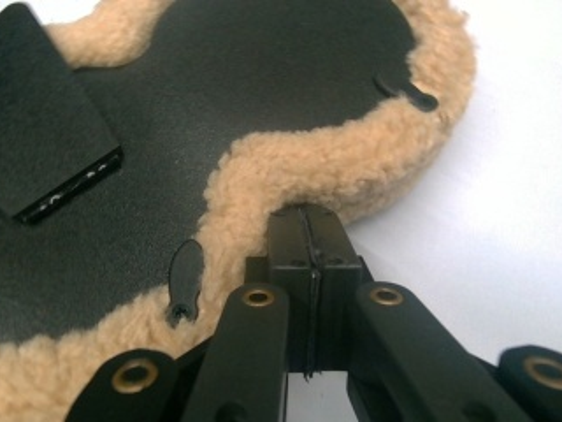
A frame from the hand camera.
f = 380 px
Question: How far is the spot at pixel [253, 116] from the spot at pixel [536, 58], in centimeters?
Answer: approx. 13.3 cm

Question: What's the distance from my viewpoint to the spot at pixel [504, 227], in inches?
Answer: approx. 5.2 in

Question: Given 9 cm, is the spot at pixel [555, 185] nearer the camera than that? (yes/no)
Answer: no

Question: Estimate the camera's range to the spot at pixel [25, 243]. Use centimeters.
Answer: approx. 9.7 cm

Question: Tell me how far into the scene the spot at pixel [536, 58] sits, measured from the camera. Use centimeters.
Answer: approx. 16.9 cm

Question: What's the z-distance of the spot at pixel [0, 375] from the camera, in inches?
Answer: approx. 3.3 in

